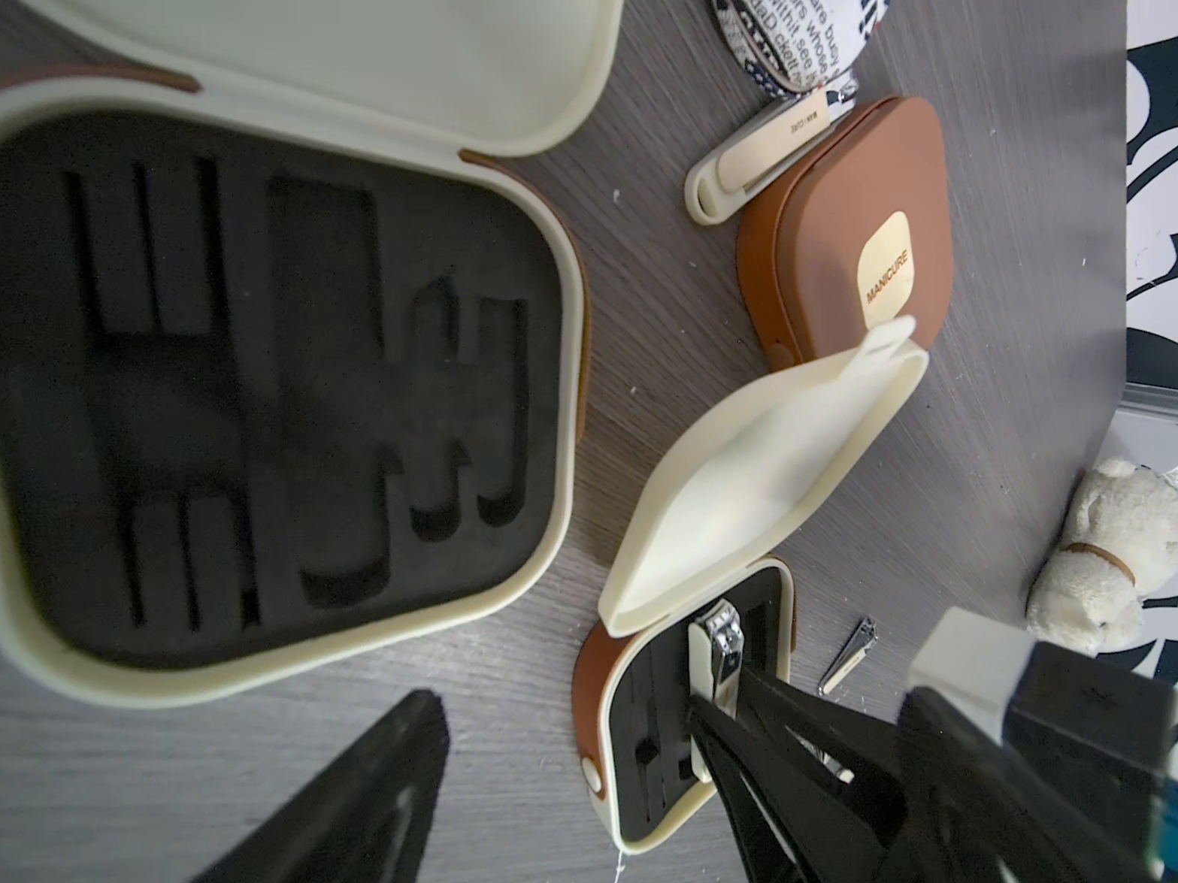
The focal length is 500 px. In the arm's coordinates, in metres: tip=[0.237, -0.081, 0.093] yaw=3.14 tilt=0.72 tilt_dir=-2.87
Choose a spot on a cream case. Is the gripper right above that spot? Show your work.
Cream case: at (240, 458)
Spot straight below the gripper: (517, 578)
Gap right in the picture ≈ -0.052 m
Gap up in the picture ≈ 0.043 m
Picture right, in the arm's axes = (cos(yaw), sin(yaw)) = (cos(3.14), sin(3.14)) = (-1.000, 0.002)
Picture up, in the arm's axes = (-sin(yaw), cos(yaw)) = (-0.002, -1.000)
Move = gap right · picture right + gap up · picture up = -0.052 · (-1.000, 0.002) + 0.043 · (-0.002, -1.000) = (0.052, -0.043) m
Target = tip + move = (0.237, -0.081) + (0.052, -0.043) = (0.289, -0.124) m
Distance to move = √(0.052² + (-0.043)²) = 0.067 m
Lined up (within 0.02 m)? 0.067 ≥ 0.02, so no
